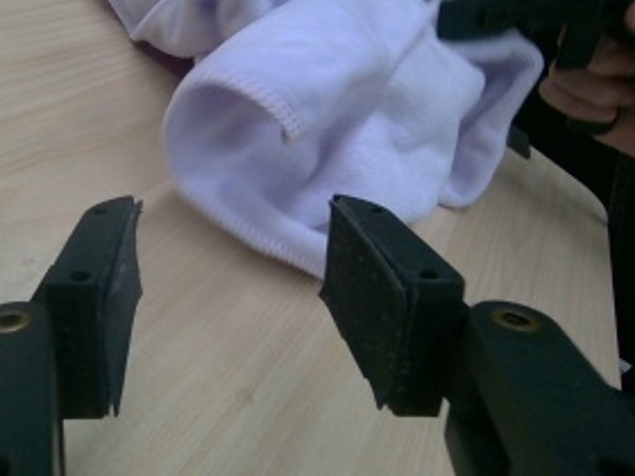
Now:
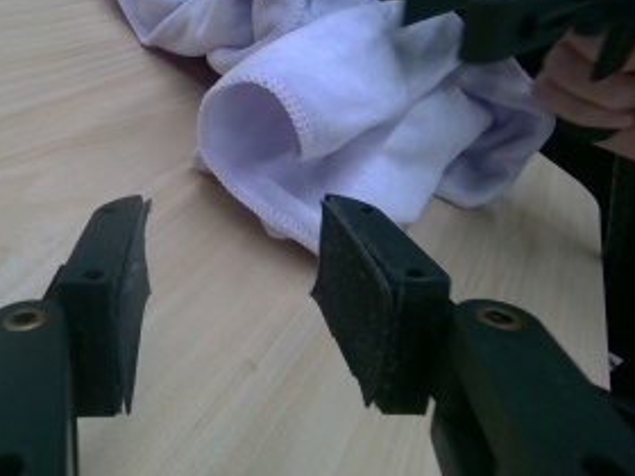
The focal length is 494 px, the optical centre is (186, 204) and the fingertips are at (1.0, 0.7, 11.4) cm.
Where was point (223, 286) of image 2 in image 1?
[216, 308]
